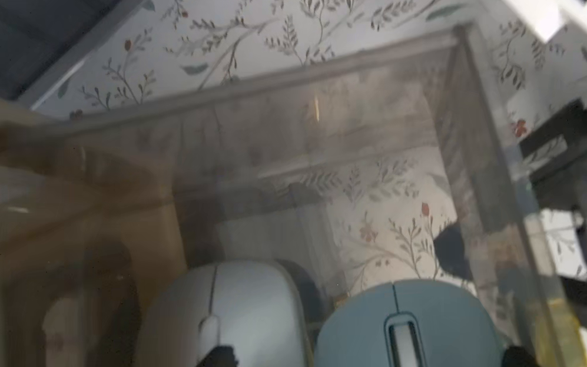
**Tell me how far into the scene point 239,19 sits, measured from the camera. Give it in m.**
Maybe 0.368 m.

**Let me check the distance from point 137,60 to point 351,255. Give it in m.**
Roughly 0.263 m in a straight line.

**Tell me the depth offset from point 325,326 to point 305,25. Give it in m.**
The gap is 0.231 m.

**what is distance of point 534,73 to the camera
Give it in m.**
Around 0.276 m.

**Estimate how far from the lens point 203,74 is. Give it in m.**
Approximately 0.370 m.

**what depth is point 351,255 at
Give it in m.**
That's 0.305 m.

**Checking: how far is point 137,60 from my camera right now? Give it in m.**
Somewhere near 0.395 m.

